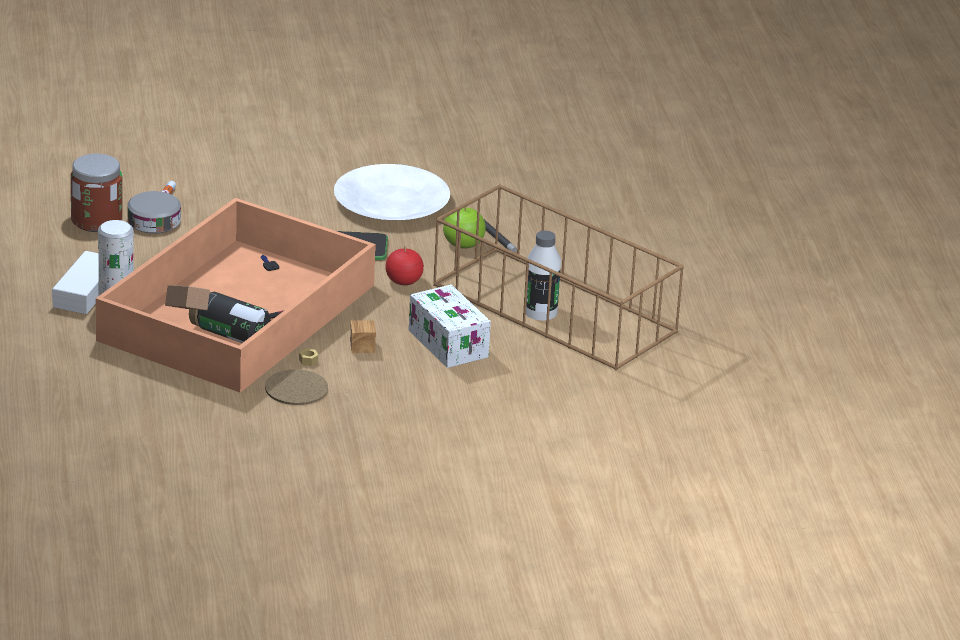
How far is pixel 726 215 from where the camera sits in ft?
18.550

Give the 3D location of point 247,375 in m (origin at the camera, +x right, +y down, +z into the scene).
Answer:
(-0.345, 0.082, 5.120)

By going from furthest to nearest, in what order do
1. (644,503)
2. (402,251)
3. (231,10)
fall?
(231,10) > (402,251) > (644,503)

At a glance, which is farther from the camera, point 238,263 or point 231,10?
point 231,10

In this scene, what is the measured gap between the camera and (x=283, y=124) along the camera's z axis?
19.200 ft

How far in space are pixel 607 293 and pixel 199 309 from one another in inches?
25.61

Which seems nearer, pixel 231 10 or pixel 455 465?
pixel 455 465

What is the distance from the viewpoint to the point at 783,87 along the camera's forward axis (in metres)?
6.063

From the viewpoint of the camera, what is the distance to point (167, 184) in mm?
5624

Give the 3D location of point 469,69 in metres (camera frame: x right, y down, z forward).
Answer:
(-0.018, -0.440, 6.064)

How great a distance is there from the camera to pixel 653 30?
623.3 centimetres

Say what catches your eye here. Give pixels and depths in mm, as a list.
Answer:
- jar (230, 317): 5200 mm
- coaster (296, 387): 5128 mm

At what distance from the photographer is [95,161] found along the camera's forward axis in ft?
18.012

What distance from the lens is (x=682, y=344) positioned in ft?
17.375

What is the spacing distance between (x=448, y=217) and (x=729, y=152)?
1.963 ft

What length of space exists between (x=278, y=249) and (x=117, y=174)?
28.3 centimetres

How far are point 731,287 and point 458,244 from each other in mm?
449

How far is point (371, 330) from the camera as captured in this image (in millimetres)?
5217
